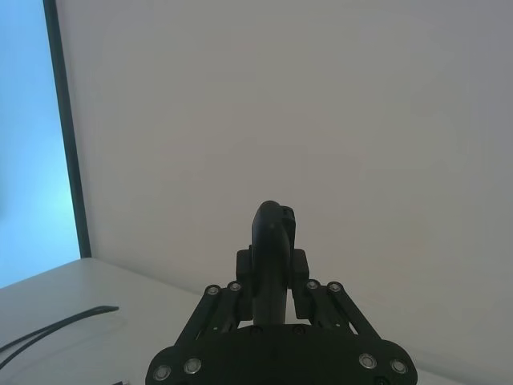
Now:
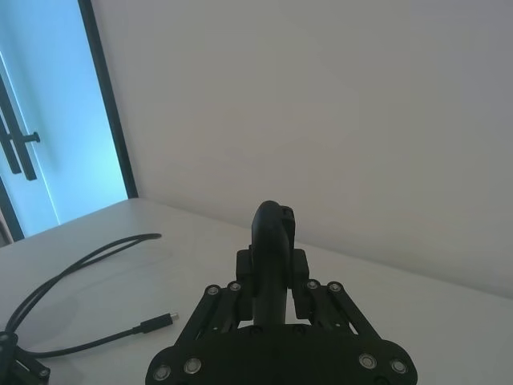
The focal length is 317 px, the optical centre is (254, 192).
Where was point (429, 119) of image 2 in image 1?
[341, 225]
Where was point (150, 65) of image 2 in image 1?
[118, 142]
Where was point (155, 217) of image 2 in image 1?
[108, 282]
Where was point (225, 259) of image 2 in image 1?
[174, 330]
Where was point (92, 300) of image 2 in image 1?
[44, 373]
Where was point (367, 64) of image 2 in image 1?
[298, 178]
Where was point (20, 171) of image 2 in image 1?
out of view
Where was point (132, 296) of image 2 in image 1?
[85, 368]
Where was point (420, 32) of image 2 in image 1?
[334, 163]
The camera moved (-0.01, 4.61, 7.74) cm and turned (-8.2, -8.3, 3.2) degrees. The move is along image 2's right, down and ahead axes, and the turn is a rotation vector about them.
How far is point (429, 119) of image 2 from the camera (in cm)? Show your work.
Same point in image 1: (341, 225)
Lens distortion: small
Without the rotation = (341, 225) rotated by (8.2, 8.3, -3.2) degrees = (393, 174)
Disparity in y = 174 − 119 = 55 px
Pixels from centre = 174 − 192 = -18 px
Depth = (focal length × move down − pixels from centre × move ahead) ÷ disparity = (317 × 4.61 − (-18) × 7.74) ÷ 55 = (1461.37 − (-139.32)) ÷ 55 = 1600.69 ÷ 55 = 29.1 cm
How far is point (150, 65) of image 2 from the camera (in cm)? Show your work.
Same point in image 1: (118, 142)
Lens distortion: small
Without the rotation = (118, 142) rotated by (8.2, 8.3, -3.2) degrees = (163, 104)
Disparity in y = 104 − 65 = 39 px
Pixels from centre = 104 − 192 = -88 px
Depth = (focal length × move down − pixels from centre × move ahead) ÷ disparity = (317 × 4.61 − (-88) × 7.74) ÷ 39 = (1461.37 − (-681.12)) ÷ 39 = 2142.49 ÷ 39 = 54.9 cm
